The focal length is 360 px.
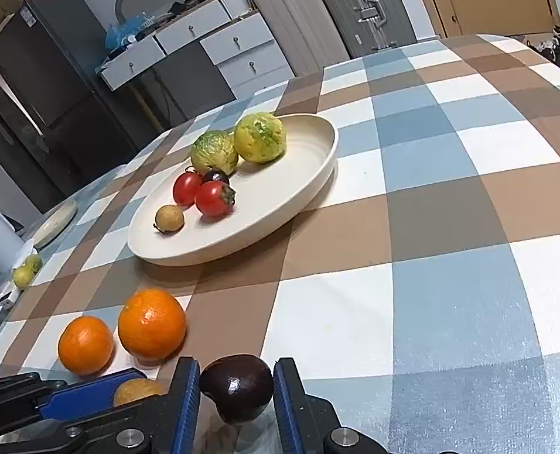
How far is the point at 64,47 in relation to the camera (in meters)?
1.94

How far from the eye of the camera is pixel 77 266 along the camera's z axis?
38.2cm

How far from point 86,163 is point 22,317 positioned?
2.55 m

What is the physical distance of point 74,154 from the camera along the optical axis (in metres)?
2.47

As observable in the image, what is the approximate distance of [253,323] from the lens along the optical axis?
0.19m

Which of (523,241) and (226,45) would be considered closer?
(523,241)

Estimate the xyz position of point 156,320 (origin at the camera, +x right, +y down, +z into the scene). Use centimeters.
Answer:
(-6.7, 5.1, 18.3)

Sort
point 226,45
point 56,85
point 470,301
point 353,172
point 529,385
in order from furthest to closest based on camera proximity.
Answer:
point 56,85 → point 226,45 → point 353,172 → point 470,301 → point 529,385

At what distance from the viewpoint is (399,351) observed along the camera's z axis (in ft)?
0.47

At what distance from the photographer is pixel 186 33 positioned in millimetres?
1801

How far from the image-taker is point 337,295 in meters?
0.18

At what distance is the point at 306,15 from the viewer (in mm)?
1571

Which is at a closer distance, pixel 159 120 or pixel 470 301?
pixel 470 301

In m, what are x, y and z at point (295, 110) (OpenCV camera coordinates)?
(0.023, -0.154, 0.455)

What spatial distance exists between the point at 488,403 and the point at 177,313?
0.16m

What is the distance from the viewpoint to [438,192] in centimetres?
21.6

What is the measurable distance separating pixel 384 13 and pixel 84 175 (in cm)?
244.3

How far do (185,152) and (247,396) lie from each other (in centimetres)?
46.1

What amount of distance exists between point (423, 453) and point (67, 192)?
329.2cm

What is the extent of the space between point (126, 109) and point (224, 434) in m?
2.62

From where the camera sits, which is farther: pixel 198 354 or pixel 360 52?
pixel 360 52

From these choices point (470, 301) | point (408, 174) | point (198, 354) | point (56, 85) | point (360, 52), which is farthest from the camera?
point (56, 85)

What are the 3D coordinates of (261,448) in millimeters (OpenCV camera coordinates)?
(-6, 93, 132)
